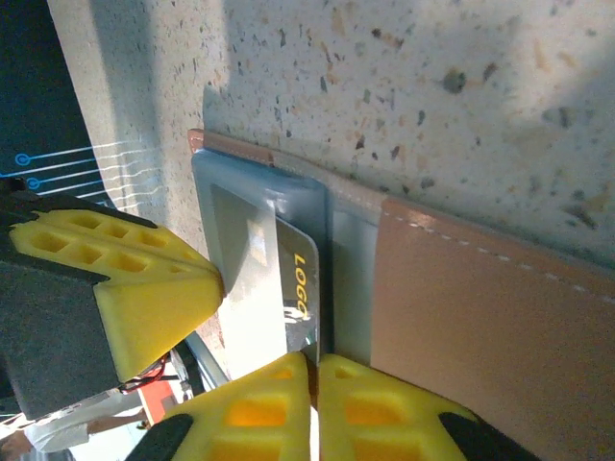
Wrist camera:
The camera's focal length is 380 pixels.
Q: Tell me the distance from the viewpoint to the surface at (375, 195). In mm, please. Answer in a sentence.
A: Measured from the camera, the surface at (375, 195) is 70 mm away.
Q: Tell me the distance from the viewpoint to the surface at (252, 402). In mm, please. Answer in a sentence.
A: The surface at (252, 402) lies at roughly 70 mm from the camera.
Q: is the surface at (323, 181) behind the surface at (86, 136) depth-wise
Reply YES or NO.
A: NO
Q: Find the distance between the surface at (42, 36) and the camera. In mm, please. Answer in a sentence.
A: The distance between the lens and the surface at (42, 36) is 502 mm.
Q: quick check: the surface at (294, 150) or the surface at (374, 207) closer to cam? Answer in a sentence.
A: Depth-wise, of the surface at (294, 150) and the surface at (374, 207), the nearer is the surface at (374, 207).
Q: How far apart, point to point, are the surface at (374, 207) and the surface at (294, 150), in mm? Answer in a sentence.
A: The distance from the surface at (374, 207) to the surface at (294, 150) is 33 mm.
